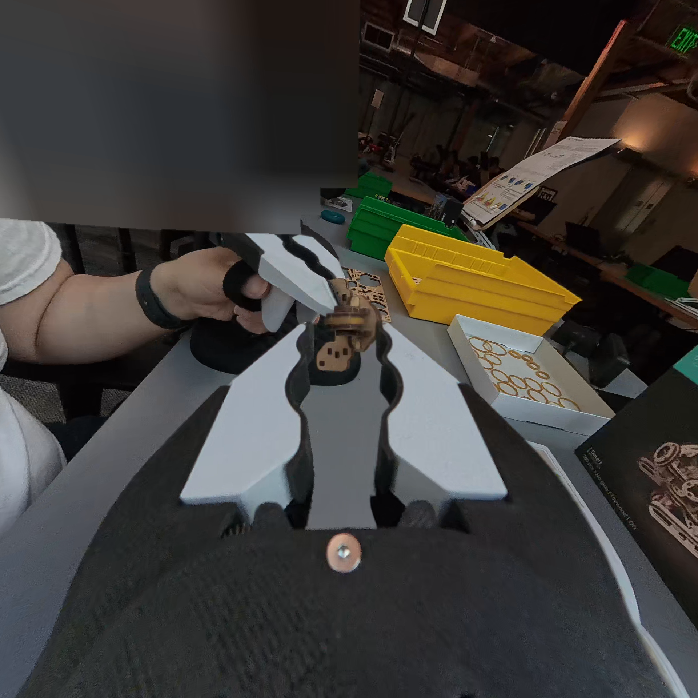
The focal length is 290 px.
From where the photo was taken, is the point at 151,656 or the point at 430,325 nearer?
the point at 151,656

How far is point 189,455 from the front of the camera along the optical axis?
0.071 meters

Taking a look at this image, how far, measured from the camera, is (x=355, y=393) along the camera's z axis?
0.323 metres

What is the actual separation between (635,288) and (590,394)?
5.983 ft

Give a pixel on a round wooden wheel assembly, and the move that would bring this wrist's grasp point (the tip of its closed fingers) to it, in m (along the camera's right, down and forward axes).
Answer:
(353,321), offset (0.004, -0.001, -0.001)

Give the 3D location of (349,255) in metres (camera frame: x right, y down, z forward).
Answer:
(0.000, -0.223, 0.699)

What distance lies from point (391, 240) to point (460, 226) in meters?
1.101

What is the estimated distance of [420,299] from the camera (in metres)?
0.476

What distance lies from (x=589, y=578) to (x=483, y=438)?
3.1 cm

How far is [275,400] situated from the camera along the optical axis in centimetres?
8.8

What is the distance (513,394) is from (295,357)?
39.2cm

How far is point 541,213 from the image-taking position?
397.3 cm

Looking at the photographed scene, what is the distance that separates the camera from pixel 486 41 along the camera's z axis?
193.73 inches

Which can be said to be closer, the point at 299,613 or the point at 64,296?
the point at 299,613

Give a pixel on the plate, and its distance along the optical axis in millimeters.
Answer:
(332, 361), 165 millimeters

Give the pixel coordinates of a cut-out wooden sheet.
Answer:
[366, 287]

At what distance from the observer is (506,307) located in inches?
19.59

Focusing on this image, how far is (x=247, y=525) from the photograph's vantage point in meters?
0.066

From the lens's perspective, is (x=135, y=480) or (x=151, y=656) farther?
(x=135, y=480)

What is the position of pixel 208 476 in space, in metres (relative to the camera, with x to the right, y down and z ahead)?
(-0.032, 0.029, 0.067)
